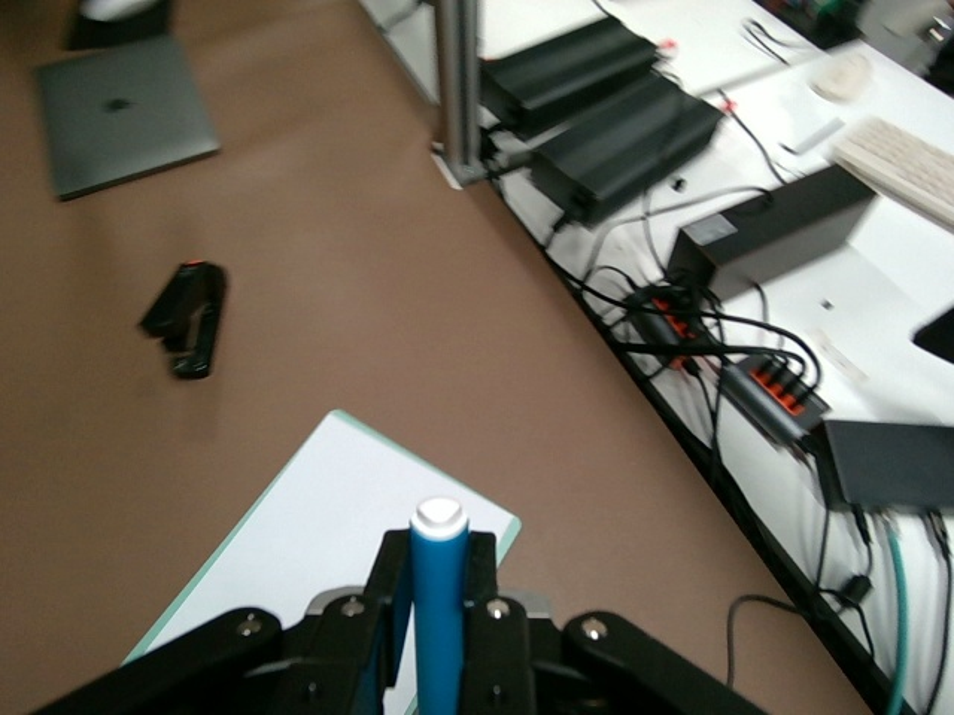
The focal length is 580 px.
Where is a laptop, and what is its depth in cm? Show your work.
Location: (124, 110)
Edge pixels: (46, 136), (195, 88)
Size in the image = sqrt((195 - 46)^2 + (136 - 88)^2) = 157 px
Real size: about 20.7 cm
Distance from the camera = focal length * real size / size in the image = 580 * 20.7 / 157 = 76.5 cm
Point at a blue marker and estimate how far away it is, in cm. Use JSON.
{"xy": [438, 522], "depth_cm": 14.8}
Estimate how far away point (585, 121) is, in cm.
74.1
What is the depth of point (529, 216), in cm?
73.6
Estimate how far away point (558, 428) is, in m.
0.58
